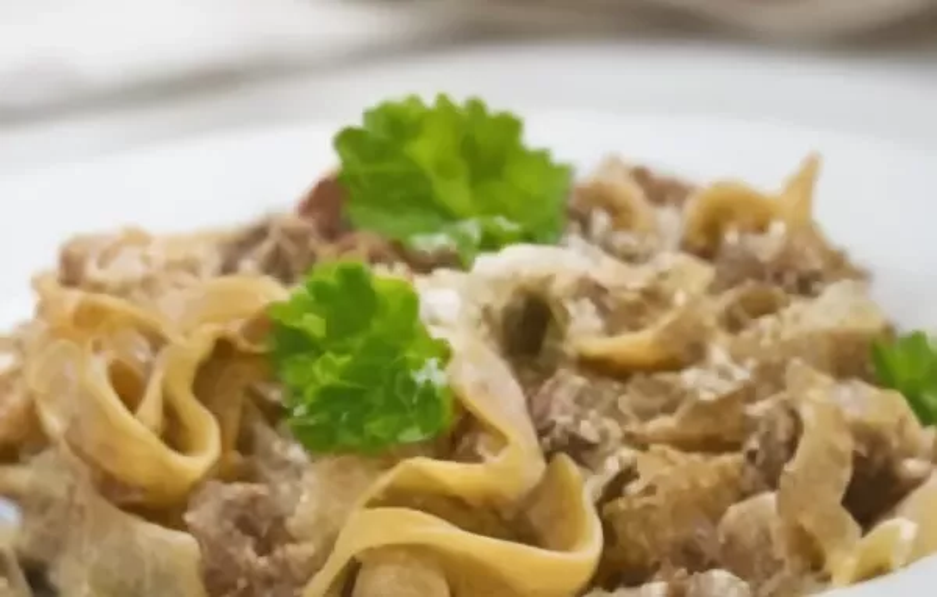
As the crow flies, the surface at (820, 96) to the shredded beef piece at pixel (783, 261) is 0.160 m.
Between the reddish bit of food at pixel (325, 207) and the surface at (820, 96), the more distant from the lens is the surface at (820, 96).
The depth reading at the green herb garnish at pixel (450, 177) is 0.428 m.
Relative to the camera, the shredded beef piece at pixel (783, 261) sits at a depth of 0.428 m.
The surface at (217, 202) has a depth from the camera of 0.513 m.
